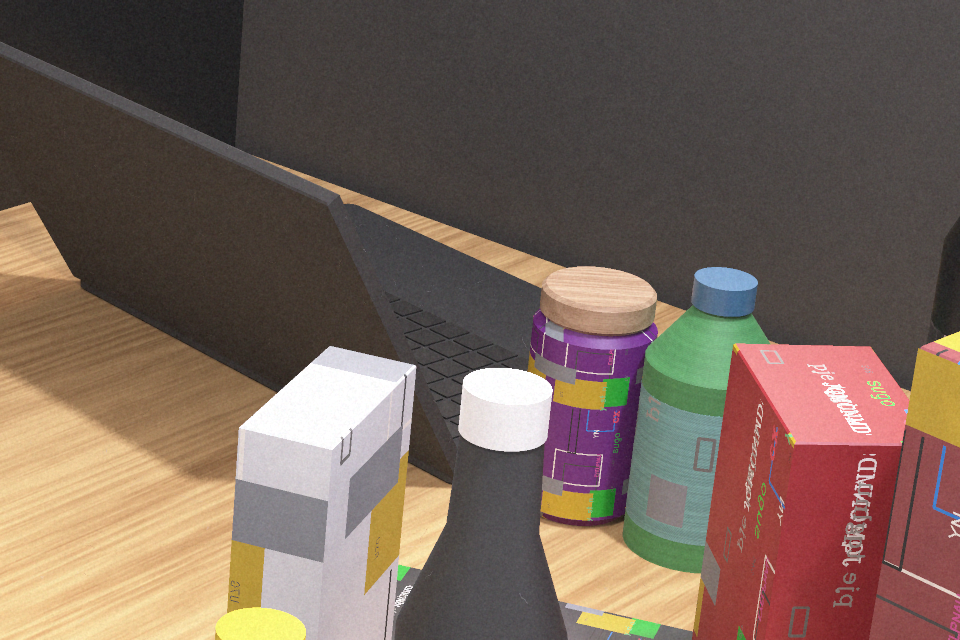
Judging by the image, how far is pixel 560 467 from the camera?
1301 millimetres

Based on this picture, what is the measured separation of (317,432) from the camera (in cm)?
95.4

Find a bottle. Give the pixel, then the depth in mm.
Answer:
(686, 420), 1255 mm

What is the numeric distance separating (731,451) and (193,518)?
311mm

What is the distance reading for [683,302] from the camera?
1609 mm

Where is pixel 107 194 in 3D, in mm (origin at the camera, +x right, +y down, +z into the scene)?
(-195, -66, 1400)

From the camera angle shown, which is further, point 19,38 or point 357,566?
point 19,38

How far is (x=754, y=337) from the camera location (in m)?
1.26

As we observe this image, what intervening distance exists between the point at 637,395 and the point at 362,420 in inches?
13.66

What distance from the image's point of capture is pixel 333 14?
5.647 ft

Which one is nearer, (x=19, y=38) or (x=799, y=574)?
(x=799, y=574)

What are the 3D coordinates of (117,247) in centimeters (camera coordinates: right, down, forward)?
(-19.6, -3.9, 144.9)

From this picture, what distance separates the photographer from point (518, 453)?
34.92 inches

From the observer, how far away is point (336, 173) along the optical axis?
1754 millimetres

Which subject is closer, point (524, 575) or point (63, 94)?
point (524, 575)

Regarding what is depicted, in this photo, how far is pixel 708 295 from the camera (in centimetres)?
125.1

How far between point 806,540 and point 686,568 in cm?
25.9

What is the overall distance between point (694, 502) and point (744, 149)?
34.5cm
